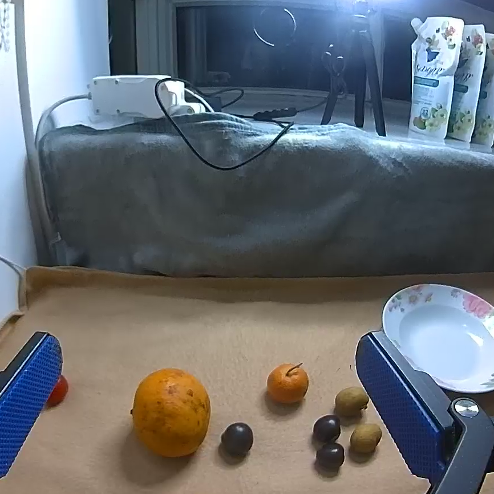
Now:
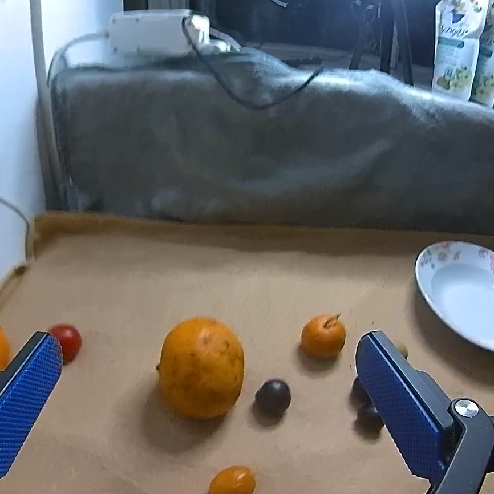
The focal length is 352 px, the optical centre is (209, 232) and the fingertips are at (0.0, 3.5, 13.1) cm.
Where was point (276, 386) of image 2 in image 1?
[239, 429]
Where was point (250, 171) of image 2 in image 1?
[222, 229]
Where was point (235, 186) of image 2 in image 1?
[209, 243]
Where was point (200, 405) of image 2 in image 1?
[167, 446]
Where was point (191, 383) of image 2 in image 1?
[158, 427]
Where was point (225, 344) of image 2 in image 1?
[188, 393]
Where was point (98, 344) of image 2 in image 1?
[83, 390]
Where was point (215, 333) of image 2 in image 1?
[180, 384]
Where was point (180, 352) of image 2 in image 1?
[149, 400]
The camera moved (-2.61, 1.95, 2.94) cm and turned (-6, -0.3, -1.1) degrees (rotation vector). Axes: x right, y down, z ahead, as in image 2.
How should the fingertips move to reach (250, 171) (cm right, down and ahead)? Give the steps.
Same point in image 1: (222, 229)
Lens distortion: small
Corrected for the turn = (222, 229) rotated by (6, 0.3, 1.1) degrees = (224, 192)
Parallax in x = 224 - 250 = -26 px
Pixels from centre = 224 - 209 = 15 px
Depth = (focal length * move right - pixels from centre * move ahead) / parallax = (352 * (-2.61) - 15 * 2.94) / (-26) = (-918.72 - 44.1) / (-26) = -962.82 / (-26) = 37.0 cm
Right of the camera = (x - centre x) * depth / focal length = (250 - 209) * 37.0 / 352 = 4.3 cm
Down from the camera = (y - centre y) * depth / focal length = (171 - 232) * 37.0 / 352 = -6.4 cm
Offset = (right, down, depth) - fingertips = (4.3, -6.4, 37.0) - (0.0, 3.5, 13.1) = (4.3, -9.9, 23.9) cm
If I closed now, would that point be between the fingertips? no
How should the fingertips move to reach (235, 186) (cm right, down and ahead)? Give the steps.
Same point in image 1: (209, 243)
Lens distortion: small
Corrected for the turn = (209, 243) rotated by (6, 0.3, 1.1) degrees = (211, 206)
Parallax in x = 211 - 235 = -24 px
Pixels from centre = 211 - 209 = 2 px
Depth = (focal length * move right - pixels from centre * move ahead) / parallax = (352 * (-2.61) - 2 * 2.94) / (-24) = (-918.72 - 5.88) / (-24) = -924.6 / (-24) = 38.5 cm
Right of the camera = (x - centre x) * depth / focal length = (235 - 209) * 38.5 / 352 = 2.8 cm
Down from the camera = (y - centre y) * depth / focal length = (186 - 232) * 38.5 / 352 = -5.0 cm
Offset = (right, down, depth) - fingertips = (2.8, -5.0, 38.5) - (0.0, 3.5, 13.1) = (2.8, -8.5, 25.4) cm
If I closed now, would that point be between the fingertips? no
